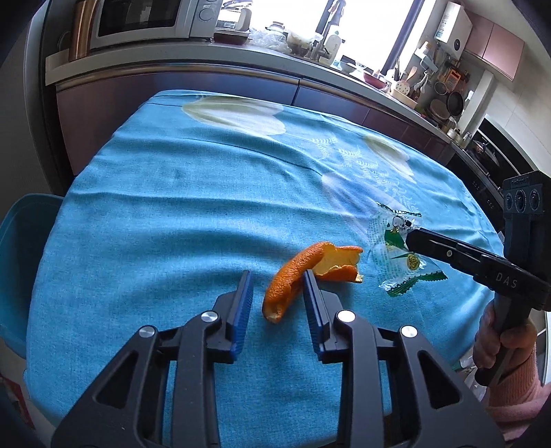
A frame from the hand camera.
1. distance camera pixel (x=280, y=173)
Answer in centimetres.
~21.2 cm.
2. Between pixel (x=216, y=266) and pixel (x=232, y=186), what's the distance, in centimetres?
~7.8 cm.
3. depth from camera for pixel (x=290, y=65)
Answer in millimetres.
~475 mm.
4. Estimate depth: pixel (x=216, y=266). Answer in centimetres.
~12.5 cm.
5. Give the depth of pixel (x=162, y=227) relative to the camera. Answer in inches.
~5.0 in.
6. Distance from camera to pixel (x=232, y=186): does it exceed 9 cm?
Yes.
